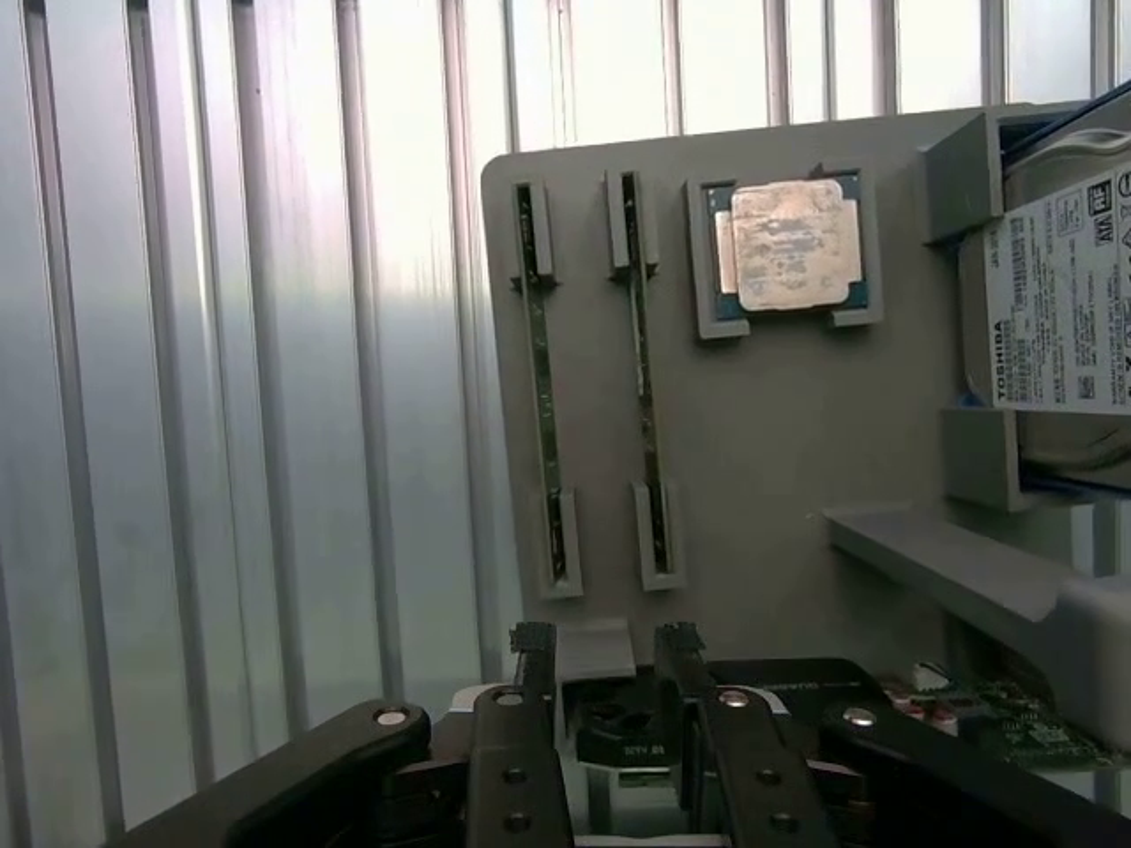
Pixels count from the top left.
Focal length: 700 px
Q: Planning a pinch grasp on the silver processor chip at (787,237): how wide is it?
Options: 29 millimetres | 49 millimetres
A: 49 millimetres
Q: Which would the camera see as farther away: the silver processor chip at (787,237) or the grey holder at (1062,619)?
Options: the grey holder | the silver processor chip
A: the silver processor chip
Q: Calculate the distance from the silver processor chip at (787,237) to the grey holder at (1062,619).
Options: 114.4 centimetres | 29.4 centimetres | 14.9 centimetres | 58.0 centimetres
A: 14.9 centimetres
